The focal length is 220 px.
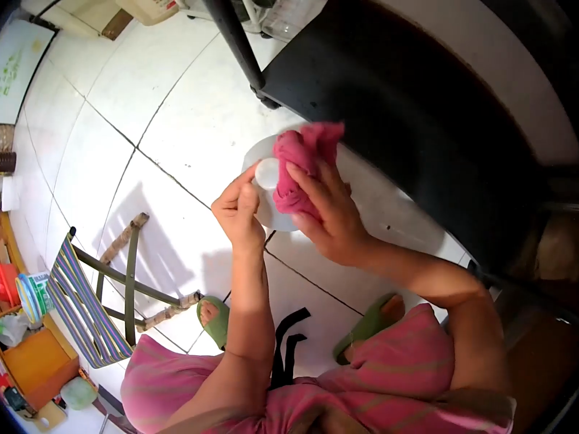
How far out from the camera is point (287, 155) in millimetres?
243

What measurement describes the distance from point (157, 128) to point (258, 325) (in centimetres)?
59.3

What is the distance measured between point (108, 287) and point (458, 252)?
1.194 m

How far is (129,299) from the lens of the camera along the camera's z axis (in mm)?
386

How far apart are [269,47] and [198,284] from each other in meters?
0.712

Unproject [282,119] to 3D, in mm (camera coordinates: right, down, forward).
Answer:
(-18, -242, 520)

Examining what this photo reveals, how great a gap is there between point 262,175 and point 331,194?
0.272 feet

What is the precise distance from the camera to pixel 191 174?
1.793 feet

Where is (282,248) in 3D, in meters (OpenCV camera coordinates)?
(-0.017, 0.079, 0.557)

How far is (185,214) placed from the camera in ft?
1.850

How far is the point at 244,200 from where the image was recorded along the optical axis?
0.252m

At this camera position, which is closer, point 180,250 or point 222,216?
point 222,216

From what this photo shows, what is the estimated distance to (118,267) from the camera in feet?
1.957

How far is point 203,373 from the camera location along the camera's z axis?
0.266 metres

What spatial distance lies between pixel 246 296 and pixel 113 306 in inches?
29.28

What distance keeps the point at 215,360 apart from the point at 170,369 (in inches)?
3.97

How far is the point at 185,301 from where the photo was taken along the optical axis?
56.7cm

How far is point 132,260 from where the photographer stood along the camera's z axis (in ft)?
1.534

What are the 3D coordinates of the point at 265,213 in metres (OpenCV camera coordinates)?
(-0.037, -0.006, 0.345)
